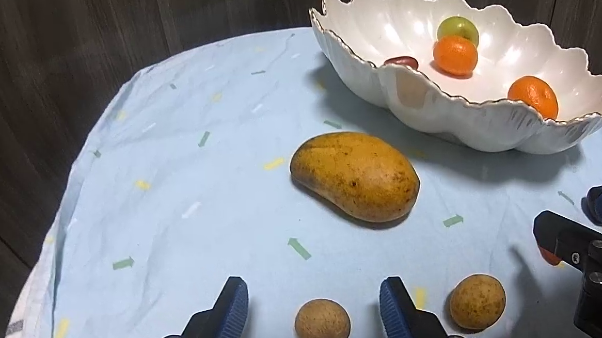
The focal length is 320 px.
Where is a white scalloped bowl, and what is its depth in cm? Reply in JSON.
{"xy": [497, 130], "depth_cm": 15.3}
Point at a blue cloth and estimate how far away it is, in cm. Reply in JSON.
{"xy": [193, 182], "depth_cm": 19.5}
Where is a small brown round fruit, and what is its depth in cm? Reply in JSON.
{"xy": [322, 324], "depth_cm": 11.8}
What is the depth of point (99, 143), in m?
0.222
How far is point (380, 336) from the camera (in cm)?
12.9
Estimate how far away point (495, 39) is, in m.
0.294
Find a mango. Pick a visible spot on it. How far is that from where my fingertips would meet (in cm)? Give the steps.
Where the fingertips would meet: pixel (311, 284), depth ≈ 13.1 cm
Mango: pixel (354, 182), depth ≈ 15.5 cm
Forward = object depth − fingertip depth = 15.5 − 13.1 = 2.4 cm
Right of the fingertips ≈ 2.1 cm
Down from the fingertips ≈ -4.4 cm
Straight-line distance = √(forward² + right² + down²) = √(2.4² + 2.1² + (-4.4)²) = 5.4 cm
